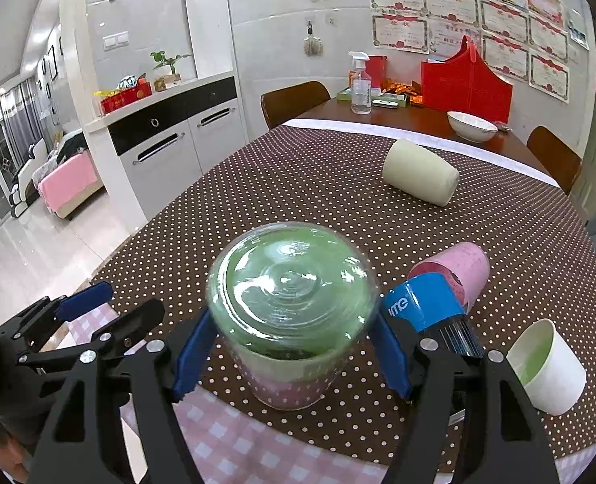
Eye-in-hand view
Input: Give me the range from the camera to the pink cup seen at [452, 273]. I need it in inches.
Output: around 6.8 in
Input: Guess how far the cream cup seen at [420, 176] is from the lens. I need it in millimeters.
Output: around 314 mm
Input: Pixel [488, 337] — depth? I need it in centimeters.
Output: around 18.0 cm
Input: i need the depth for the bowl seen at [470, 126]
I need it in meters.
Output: around 0.504 m
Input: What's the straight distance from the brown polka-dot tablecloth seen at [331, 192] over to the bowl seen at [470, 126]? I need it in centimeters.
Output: around 49.9 cm
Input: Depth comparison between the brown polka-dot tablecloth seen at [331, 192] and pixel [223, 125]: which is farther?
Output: pixel [223, 125]
